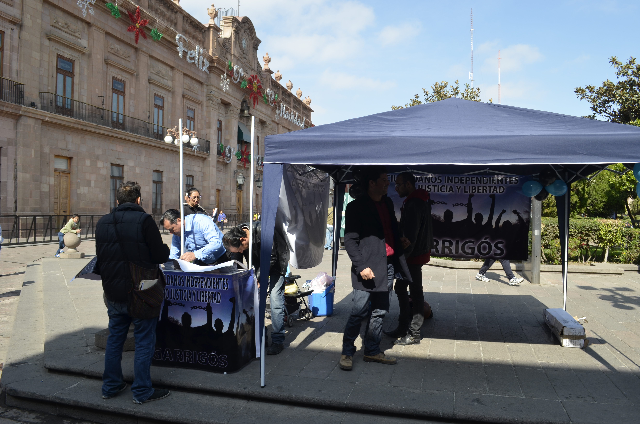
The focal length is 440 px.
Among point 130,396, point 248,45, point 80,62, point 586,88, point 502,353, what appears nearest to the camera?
point 130,396

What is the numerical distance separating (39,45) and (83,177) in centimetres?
646

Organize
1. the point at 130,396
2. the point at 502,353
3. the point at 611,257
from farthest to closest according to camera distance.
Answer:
the point at 611,257
the point at 502,353
the point at 130,396

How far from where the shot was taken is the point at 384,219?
15.6 feet

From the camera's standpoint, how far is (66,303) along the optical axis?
770 cm

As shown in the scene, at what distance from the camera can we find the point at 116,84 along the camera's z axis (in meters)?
25.1

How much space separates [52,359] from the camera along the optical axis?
470 centimetres

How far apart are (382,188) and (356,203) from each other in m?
0.37

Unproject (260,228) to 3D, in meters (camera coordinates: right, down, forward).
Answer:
(-0.66, 0.19, 4.85)

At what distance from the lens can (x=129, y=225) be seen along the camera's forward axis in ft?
12.3

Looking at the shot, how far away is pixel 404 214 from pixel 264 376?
2.47 meters

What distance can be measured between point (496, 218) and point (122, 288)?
5.29m

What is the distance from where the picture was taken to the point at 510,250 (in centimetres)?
666

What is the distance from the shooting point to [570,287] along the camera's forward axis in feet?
29.7

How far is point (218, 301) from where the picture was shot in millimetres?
4332

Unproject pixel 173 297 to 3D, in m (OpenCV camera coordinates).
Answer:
(-1.49, 0.87, 4.45)

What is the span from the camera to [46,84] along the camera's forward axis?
20.6 meters

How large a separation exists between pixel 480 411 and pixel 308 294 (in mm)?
3194

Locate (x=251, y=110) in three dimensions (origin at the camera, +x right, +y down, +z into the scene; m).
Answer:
(-6.26, -9.32, 40.28)

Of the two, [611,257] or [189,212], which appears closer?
[189,212]

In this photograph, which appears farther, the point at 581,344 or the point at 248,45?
the point at 248,45

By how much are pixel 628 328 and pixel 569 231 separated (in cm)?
646
